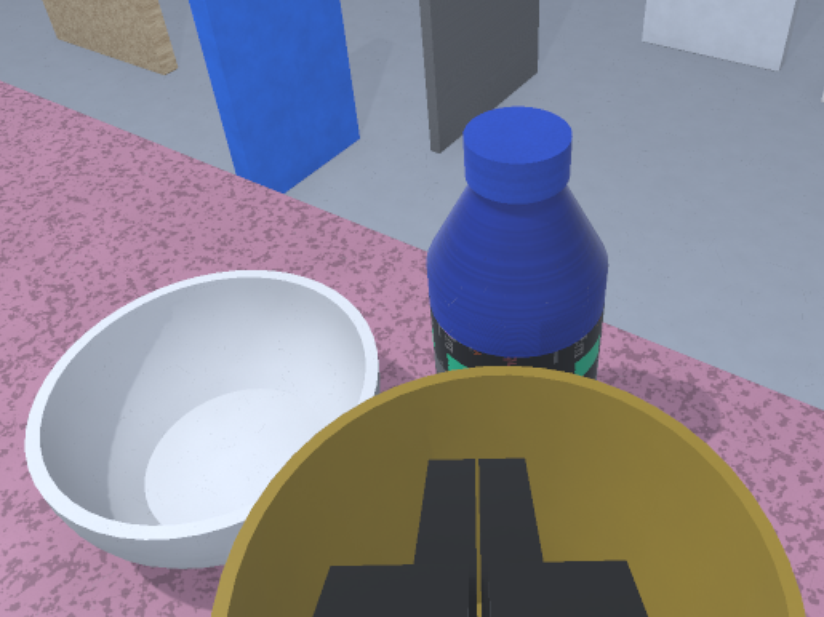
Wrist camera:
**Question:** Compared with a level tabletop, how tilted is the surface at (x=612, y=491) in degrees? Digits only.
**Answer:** 81

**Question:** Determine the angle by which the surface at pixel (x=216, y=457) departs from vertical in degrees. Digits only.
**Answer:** 90

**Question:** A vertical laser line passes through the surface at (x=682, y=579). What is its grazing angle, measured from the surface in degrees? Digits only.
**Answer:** 10

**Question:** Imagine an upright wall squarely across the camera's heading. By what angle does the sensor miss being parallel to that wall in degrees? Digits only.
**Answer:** 44

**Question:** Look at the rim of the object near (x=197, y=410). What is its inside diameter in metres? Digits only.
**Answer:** 0.109

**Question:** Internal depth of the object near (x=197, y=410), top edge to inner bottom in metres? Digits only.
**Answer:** 0.045

